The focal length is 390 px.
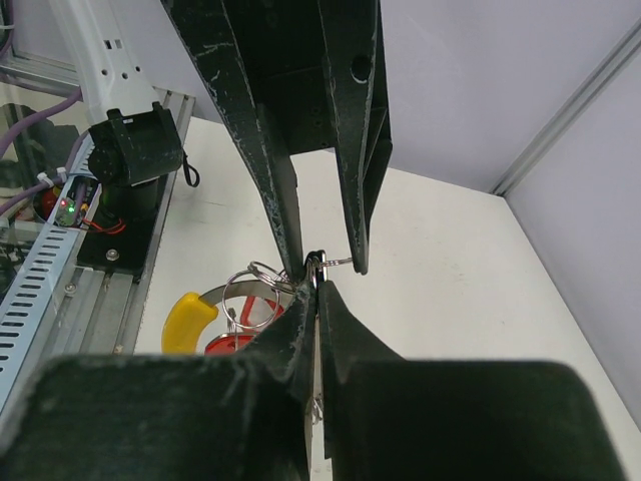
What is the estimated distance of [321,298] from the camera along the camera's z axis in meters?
0.122

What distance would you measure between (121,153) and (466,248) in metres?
0.578

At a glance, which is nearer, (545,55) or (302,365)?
(302,365)

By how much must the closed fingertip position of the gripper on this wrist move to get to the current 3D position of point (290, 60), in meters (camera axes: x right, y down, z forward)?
(-0.012, -0.094, 0.013)

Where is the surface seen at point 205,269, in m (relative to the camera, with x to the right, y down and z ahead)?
(-0.144, 0.032, 0.484)

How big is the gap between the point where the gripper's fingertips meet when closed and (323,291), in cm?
2.0

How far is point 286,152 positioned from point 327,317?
0.106 m

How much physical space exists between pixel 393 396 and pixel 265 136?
0.451ft

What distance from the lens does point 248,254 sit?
52.5 centimetres

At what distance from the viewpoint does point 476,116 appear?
80.1 cm

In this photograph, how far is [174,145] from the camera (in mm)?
427

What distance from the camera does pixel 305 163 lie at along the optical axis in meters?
0.711

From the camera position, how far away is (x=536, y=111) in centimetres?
80.1

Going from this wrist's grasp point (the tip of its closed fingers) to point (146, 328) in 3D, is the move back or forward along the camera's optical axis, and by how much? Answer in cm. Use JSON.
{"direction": "forward", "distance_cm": 26.0}

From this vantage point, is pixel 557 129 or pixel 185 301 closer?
pixel 185 301

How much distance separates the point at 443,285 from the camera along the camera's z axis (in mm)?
625

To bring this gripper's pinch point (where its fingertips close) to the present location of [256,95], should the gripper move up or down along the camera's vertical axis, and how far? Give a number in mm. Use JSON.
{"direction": "up", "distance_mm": 77}

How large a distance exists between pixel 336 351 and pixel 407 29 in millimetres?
713

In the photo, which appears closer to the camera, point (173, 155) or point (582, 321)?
point (173, 155)

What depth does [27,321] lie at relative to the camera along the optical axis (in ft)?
1.233

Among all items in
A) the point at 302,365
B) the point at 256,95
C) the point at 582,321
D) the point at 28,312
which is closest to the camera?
the point at 302,365

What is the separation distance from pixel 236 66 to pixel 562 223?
0.816 metres

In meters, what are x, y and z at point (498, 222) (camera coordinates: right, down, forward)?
(0.372, -0.043, 0.819)

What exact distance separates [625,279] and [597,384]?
184mm

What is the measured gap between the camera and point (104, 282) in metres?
0.430

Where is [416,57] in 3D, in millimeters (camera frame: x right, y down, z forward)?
(170, -336, 701)

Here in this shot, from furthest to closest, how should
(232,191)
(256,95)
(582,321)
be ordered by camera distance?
(582,321), (232,191), (256,95)
